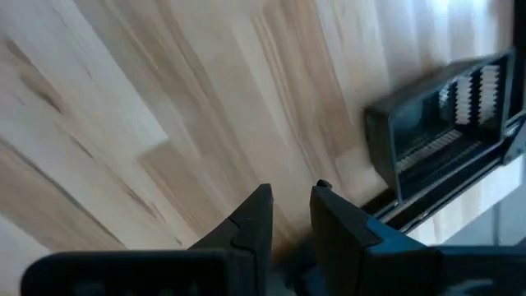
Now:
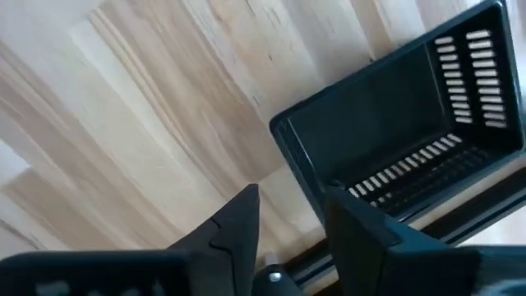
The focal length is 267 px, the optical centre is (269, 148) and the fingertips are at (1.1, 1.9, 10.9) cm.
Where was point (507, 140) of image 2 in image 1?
[490, 137]
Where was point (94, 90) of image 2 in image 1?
[239, 78]
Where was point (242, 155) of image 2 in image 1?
[329, 137]
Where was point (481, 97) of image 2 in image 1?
[479, 109]
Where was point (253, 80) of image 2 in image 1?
[349, 79]
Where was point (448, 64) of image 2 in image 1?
[464, 88]
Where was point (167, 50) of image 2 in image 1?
[299, 50]
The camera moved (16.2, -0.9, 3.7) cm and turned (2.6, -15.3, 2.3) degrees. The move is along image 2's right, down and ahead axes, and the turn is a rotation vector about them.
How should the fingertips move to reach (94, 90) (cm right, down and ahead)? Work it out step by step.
Match in image 1: (239, 78)
Lens distortion: small
Without the rotation = (239, 78) rotated by (-2.6, 15.3, -2.3) degrees = (308, 90)
Shift in x = 308 - 94 = 214 px
Pixels from centre = 308 - 269 = 39 px
Depth = (focal length * move right - pixels from centre * move ahead) / shift = (267 * 16.2 - 39 * 3.7) / 214 = (4325.4 - 144.3) / 214 = 4181.1 / 214 = 19.5 cm
Right of the camera = (x - centre x) * depth / focal length = (94 - 269) * 19.5 / 267 = -12.8 cm
Down from the camera = (y - centre y) * depth / focal length = (90 - 148) * 19.5 / 267 = -4.2 cm
Offset = (right, down, depth) - fingertips = (-12.8, -4.2, 19.5) - (1.1, 1.9, 10.9) = (-13.9, -6.1, 8.6) cm
Is that point where the fingertips would close? no
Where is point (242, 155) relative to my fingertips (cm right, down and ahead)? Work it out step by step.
Match in image 1: (329, 137)
Lens distortion: small
Without the rotation = (329, 137) rotated by (-2.6, 15.3, -2.3) degrees = (410, 144)
Shift in x = 410 - 242 = 168 px
Pixels from centre = 410 - 269 = 141 px
Depth = (focal length * move right - pixels from centre * move ahead) / shift = (267 * 16.2 - 141 * 3.7) / 168 = (4325.4 - 521.7) / 168 = 3803.7 / 168 = 22.6 cm
Right of the camera = (x - centre x) * depth / focal length = (242 - 269) * 22.6 / 267 = -2.3 cm
Down from the camera = (y - centre y) * depth / focal length = (155 - 148) * 22.6 / 267 = 0.6 cm
Offset = (right, down, depth) - fingertips = (-2.3, 0.6, 22.6) - (1.1, 1.9, 10.9) = (-3.4, -1.3, 11.7) cm
Is that point where the fingertips would close? no
